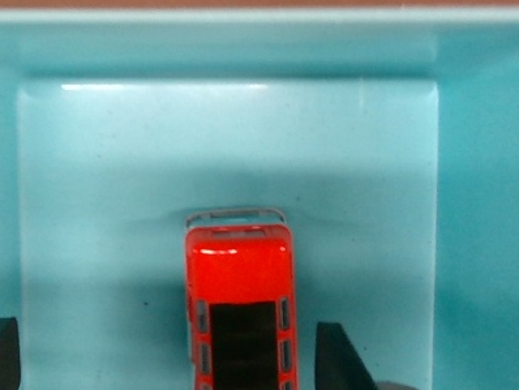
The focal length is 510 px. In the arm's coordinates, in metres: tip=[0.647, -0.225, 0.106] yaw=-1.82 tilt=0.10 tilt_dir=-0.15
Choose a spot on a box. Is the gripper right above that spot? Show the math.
Box: pixel (427, 142)
Going straight down, the gripper lands at: (180, 288)
Error right in the picture ≈ 0.126 m
Error up in the picture ≈ 0.061 m
Picture right, in the arm's axes = (cos(yaw), sin(yaw)) = (cos(-1.82), sin(-1.82)) = (-0.247, -0.969)
Picture up, in the arm's axes = (-sin(yaw), cos(yaw)) = (0.969, -0.247)
Move = error right × picture right + error up × picture up = 0.126 × (-0.247, -0.969) + 0.061 × (0.969, -0.247) = (0.028, -0.137) m
New position = tip + move = (0.647, -0.225) + (0.028, -0.137) = (0.675, -0.362) m
Length of the move = √(0.028² + (-0.137)²) = 0.140 m
Lined up (within 0.02 m)? 0.140 ≥ 0.02, so no
